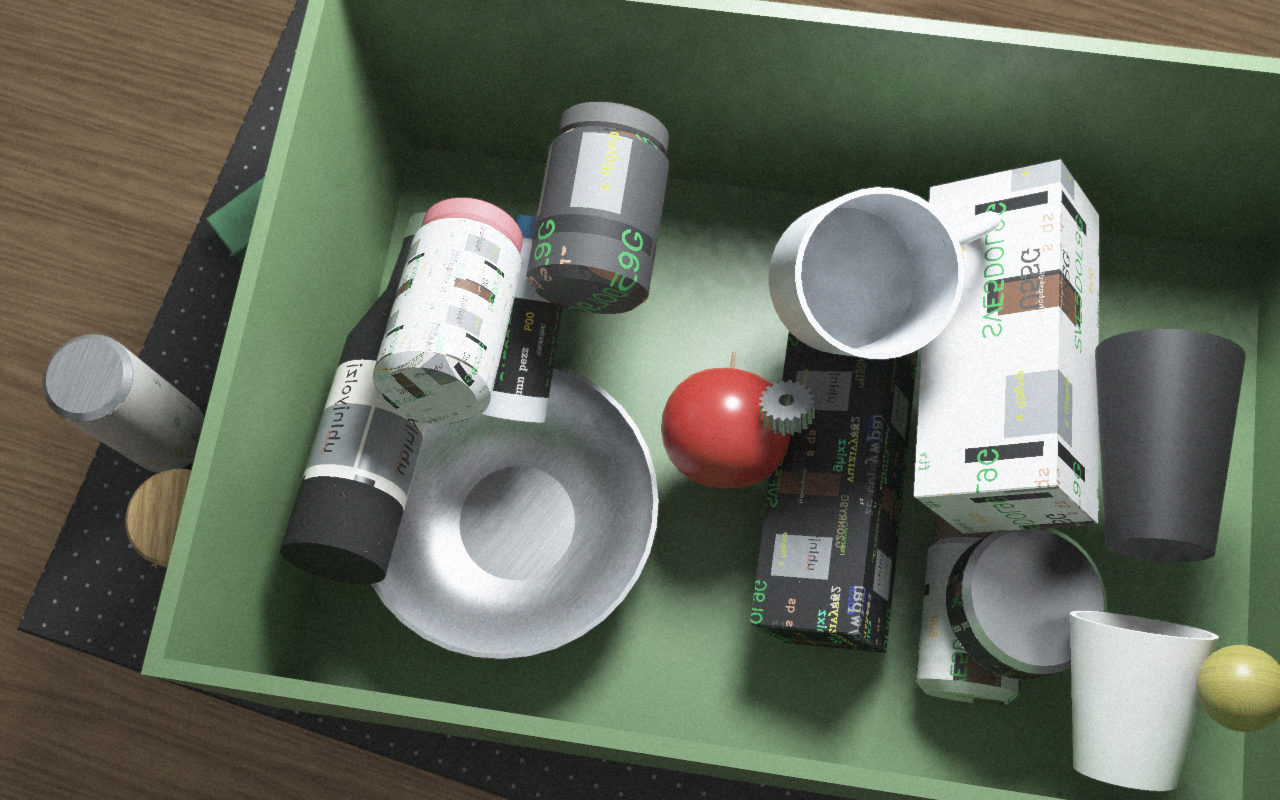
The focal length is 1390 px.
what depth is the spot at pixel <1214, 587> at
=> 34.2 inches
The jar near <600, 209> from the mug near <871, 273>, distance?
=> 6.7 inches
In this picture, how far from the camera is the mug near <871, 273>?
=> 32.4 inches
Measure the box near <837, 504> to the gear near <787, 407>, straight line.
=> 3.0 inches
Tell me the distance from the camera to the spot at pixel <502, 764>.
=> 33.9 inches
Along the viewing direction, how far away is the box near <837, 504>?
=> 32.1 inches
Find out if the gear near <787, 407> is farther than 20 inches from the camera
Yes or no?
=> yes
